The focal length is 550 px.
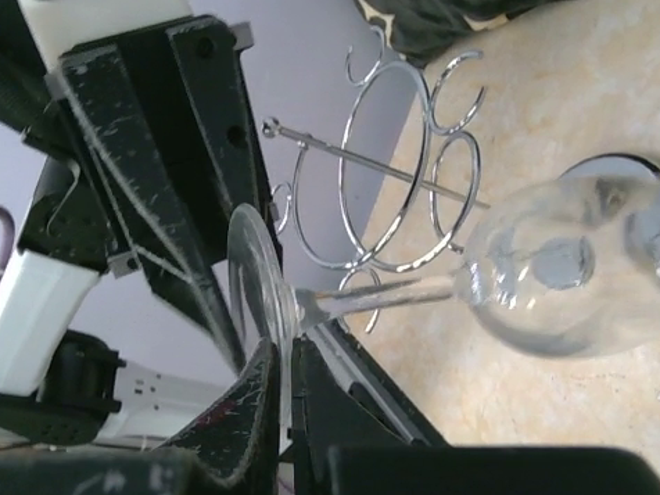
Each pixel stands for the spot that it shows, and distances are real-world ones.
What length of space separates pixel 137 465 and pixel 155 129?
0.179m

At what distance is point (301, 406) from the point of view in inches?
3.70

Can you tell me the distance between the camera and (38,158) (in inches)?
26.42

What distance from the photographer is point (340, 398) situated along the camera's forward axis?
9.8 centimetres

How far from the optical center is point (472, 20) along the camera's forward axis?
62.7 centimetres

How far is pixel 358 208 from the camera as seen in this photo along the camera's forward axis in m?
0.864

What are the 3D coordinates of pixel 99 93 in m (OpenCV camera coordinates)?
(-0.078, -0.052, 0.181)

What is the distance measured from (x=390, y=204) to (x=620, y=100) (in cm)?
36.1

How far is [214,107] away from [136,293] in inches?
27.10

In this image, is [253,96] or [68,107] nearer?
[68,107]

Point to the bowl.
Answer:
[584, 269]

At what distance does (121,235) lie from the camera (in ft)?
0.750

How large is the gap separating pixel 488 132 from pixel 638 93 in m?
0.183

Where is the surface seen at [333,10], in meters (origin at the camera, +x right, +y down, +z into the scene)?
(0.004, -0.342, 0.799)

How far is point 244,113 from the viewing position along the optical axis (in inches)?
7.75

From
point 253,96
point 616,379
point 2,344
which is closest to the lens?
point 2,344

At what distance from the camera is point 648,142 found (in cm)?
46.0

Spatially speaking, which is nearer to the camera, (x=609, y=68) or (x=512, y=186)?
(x=609, y=68)
